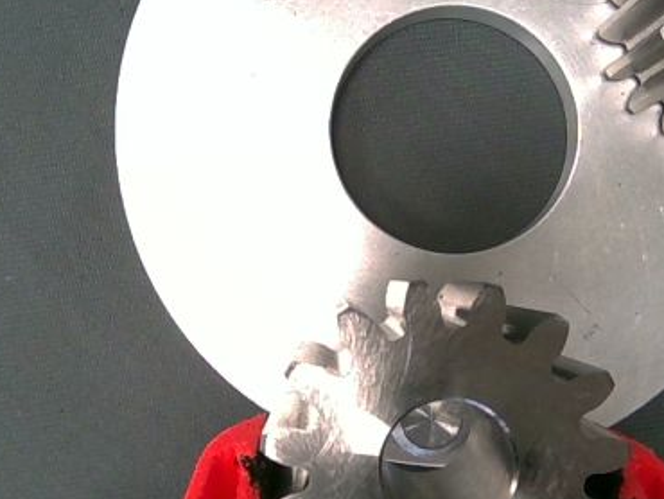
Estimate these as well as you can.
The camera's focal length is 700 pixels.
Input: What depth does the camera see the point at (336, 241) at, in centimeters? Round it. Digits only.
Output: 14
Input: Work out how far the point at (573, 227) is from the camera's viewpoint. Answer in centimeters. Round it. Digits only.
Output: 14
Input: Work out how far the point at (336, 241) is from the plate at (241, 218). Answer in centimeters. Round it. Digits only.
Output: 2
